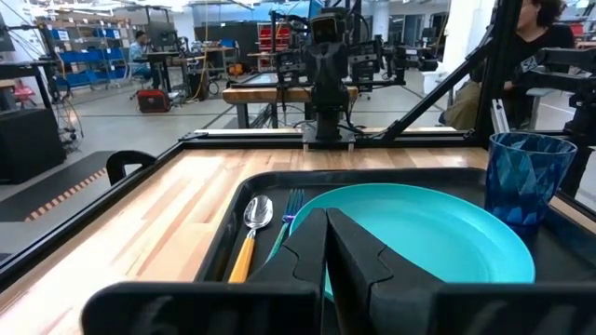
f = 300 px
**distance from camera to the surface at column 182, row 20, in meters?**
5.01

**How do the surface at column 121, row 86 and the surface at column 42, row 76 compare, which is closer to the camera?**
surface at column 42, row 76

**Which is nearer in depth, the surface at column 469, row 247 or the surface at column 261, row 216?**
surface at column 469, row 247

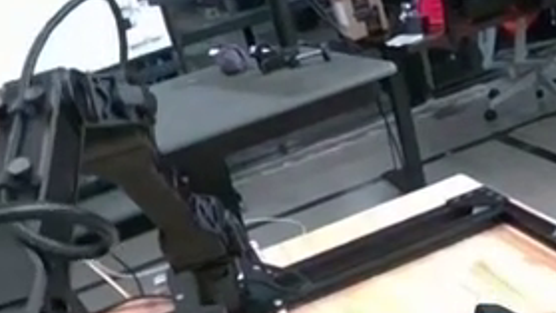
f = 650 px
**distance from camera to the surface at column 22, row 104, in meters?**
0.40

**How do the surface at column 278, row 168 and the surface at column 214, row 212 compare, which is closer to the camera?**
surface at column 214, row 212

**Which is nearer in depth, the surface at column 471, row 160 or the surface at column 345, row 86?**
surface at column 345, row 86

